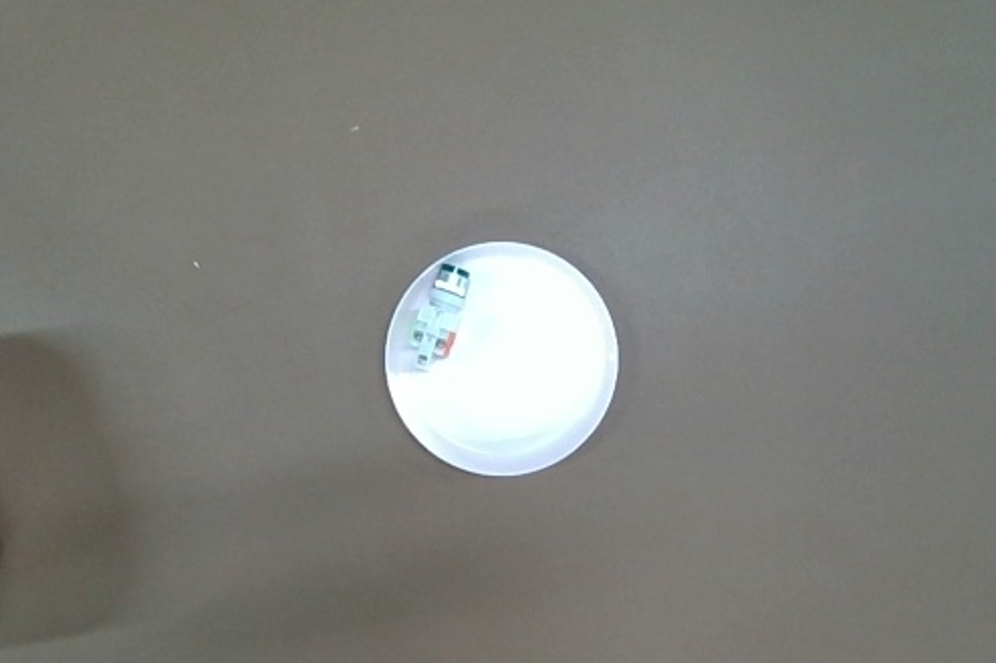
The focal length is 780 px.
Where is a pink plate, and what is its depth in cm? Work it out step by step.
Position in the image: (541, 393)
Edges: (502, 242), (502, 476)
Size in the image = 476 - 242 = 234 px
Physical size ~ 18.5 cm
Depth = focal length * physical size / size in the image = 780 * 18.5 / 234 = 61.7 cm
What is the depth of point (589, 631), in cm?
66.4
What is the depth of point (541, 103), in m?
0.61
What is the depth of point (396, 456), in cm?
64.5
